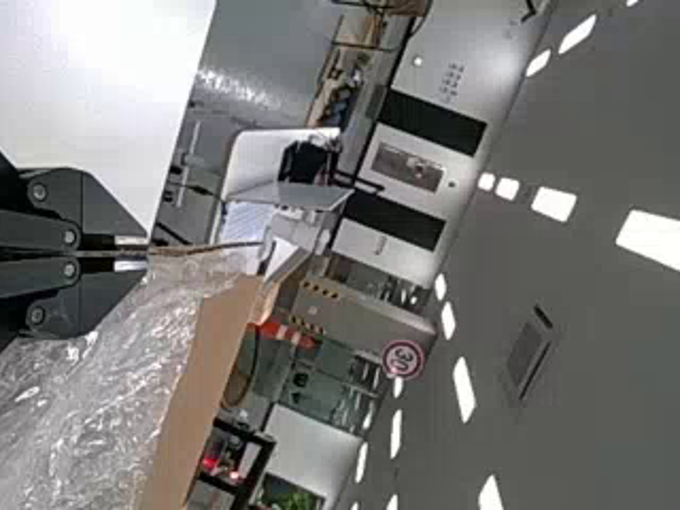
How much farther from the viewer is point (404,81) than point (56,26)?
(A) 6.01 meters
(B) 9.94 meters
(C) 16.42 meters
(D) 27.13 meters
B
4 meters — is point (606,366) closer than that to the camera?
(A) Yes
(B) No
A
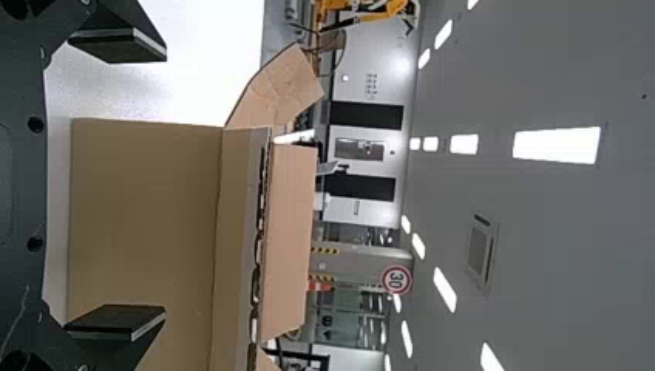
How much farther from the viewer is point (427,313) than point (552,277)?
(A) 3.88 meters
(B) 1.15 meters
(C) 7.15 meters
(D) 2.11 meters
A
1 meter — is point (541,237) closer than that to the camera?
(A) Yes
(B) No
B
